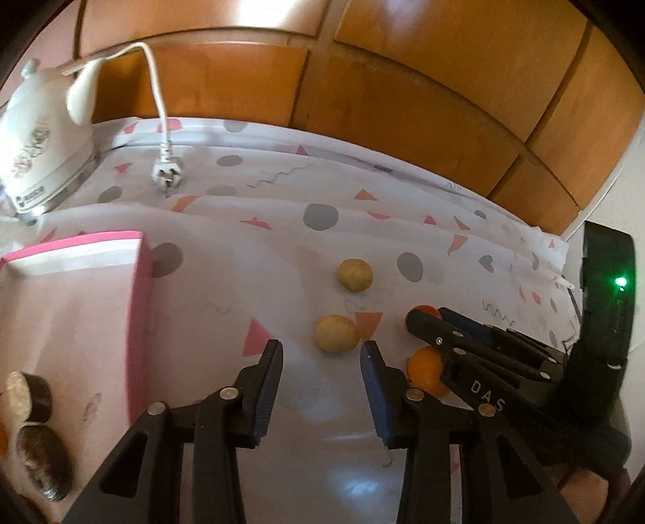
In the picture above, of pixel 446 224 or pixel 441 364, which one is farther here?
pixel 446 224

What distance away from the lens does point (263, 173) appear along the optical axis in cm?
24.7

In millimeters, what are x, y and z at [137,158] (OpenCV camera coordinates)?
(-225, -151, 215)

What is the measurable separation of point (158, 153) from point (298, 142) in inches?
7.17

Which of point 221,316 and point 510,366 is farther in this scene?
point 221,316

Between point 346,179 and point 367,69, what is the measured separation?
157 millimetres

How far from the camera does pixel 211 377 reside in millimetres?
125

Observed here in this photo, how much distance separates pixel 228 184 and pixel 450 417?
253 millimetres

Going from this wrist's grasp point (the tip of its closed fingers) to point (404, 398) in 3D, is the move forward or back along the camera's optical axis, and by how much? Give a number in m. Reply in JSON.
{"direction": "back", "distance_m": 0.058}

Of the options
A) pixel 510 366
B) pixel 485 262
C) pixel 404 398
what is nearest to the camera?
pixel 404 398

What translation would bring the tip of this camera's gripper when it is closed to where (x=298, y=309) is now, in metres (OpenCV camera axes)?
(-0.014, -0.015, 0.038)

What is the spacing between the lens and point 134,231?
0.128 meters

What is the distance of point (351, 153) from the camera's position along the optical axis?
306mm

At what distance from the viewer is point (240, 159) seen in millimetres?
252

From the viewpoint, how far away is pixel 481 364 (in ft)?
0.315

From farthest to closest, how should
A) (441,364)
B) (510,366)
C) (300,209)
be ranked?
1. (300,209)
2. (441,364)
3. (510,366)

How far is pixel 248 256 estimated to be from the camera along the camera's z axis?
176 millimetres

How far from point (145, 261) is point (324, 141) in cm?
26.3

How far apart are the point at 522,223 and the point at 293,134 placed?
1.644 ft

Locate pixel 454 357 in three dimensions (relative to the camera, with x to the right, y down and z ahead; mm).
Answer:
(63, 36, 100)

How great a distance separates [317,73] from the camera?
23.0cm

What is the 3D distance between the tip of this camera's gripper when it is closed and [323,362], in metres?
0.029

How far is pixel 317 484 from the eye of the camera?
10.6 centimetres

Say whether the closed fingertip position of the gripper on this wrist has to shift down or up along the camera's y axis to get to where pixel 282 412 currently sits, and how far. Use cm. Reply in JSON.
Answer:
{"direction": "down", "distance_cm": 4.2}

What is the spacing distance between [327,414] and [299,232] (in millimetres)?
141

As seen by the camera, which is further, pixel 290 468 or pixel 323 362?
pixel 323 362

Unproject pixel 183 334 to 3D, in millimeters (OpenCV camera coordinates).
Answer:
(-84, 34, 133)
